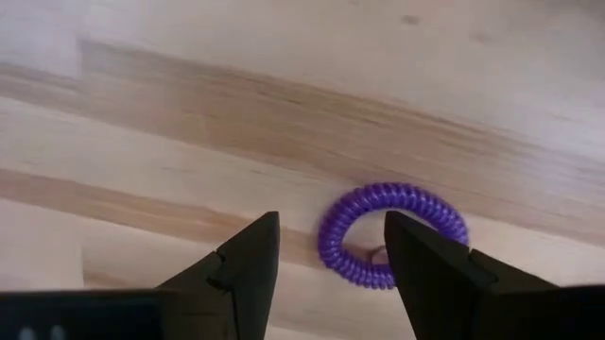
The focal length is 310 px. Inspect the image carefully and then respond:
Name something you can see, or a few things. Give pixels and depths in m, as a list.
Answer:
- purple keychain (394,196): 0.111 m

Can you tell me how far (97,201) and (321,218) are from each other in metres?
0.090

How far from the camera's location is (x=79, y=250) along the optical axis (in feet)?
0.441

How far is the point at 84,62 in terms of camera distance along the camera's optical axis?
3.94 inches

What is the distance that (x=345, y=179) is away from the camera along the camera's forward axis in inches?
4.48

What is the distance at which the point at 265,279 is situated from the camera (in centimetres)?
8.3

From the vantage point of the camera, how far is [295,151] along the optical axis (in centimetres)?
11.0

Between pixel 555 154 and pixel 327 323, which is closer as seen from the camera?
pixel 555 154

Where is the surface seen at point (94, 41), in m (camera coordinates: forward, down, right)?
(0.097, -0.042, -0.067)

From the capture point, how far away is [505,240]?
12.5cm

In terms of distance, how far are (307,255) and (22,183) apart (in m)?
0.117

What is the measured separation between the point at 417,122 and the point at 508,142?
0.112 ft

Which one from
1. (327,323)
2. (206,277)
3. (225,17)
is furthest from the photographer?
(327,323)

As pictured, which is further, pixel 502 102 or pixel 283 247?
pixel 283 247

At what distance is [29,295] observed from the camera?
3.5cm

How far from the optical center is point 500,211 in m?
0.119

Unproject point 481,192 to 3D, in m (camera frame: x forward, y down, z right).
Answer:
(0.115, 0.008, 0.066)

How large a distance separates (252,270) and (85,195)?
91 millimetres
